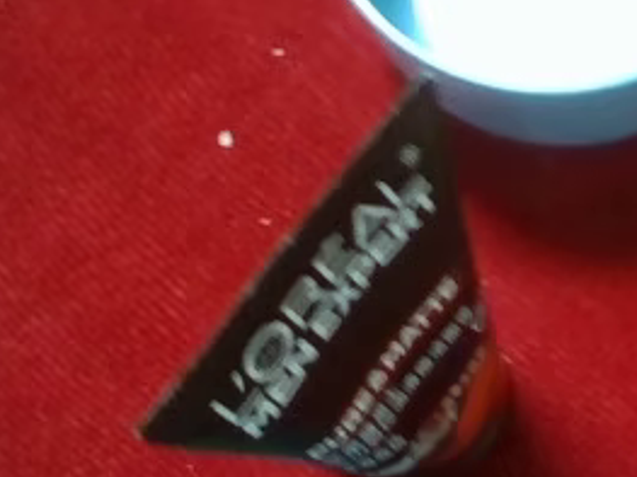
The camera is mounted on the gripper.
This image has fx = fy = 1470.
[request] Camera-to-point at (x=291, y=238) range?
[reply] 247 millimetres
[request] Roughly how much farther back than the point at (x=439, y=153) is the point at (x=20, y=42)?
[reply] 156 millimetres
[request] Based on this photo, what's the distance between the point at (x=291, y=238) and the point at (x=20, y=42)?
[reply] 195 millimetres
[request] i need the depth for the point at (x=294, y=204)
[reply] 388 millimetres
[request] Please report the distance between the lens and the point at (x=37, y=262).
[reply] 398 millimetres
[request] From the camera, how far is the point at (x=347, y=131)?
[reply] 391 millimetres
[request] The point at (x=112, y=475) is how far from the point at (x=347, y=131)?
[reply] 106 millimetres
